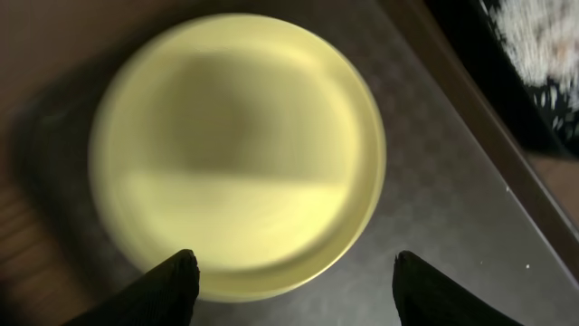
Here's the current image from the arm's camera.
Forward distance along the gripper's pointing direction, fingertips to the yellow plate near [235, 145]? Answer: 12.5 cm
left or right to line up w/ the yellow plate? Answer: left
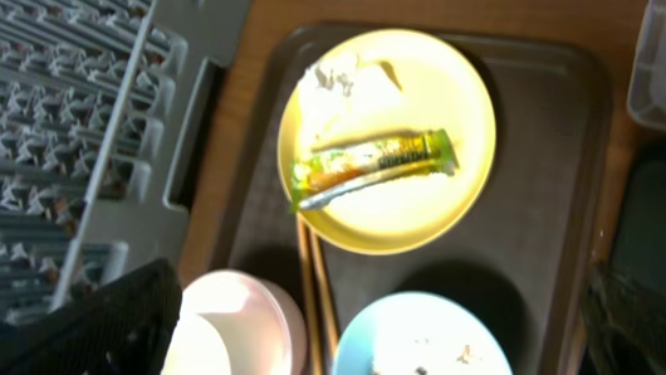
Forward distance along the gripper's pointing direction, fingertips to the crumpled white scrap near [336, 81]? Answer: 27.6 cm
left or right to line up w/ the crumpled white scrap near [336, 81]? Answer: left
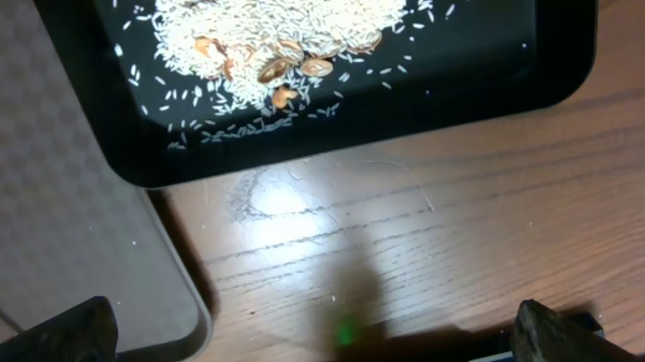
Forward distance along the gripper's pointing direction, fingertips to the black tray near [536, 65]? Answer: 17.6 cm
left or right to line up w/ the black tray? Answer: right
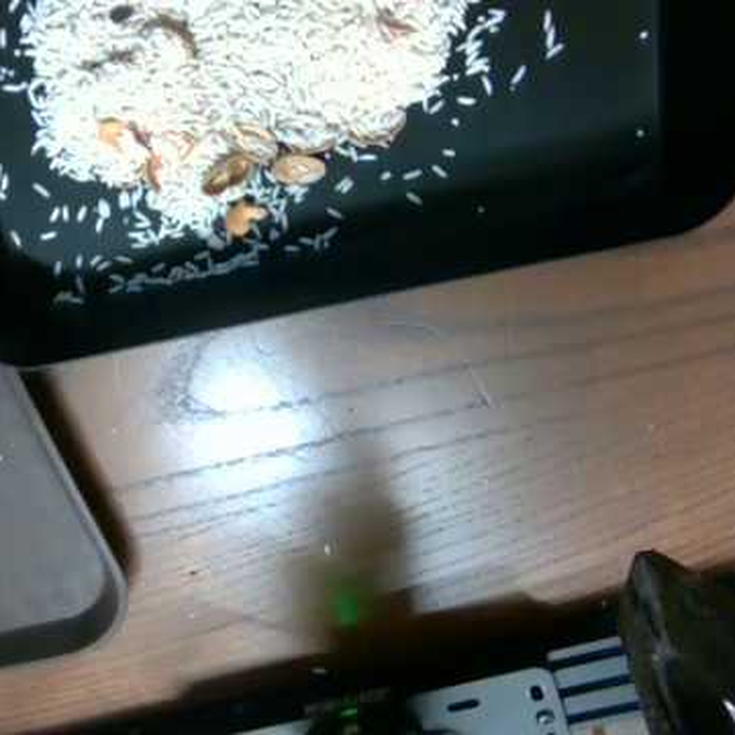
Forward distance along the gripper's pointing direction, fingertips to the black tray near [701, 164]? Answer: 16.2 cm
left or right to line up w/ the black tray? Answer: right
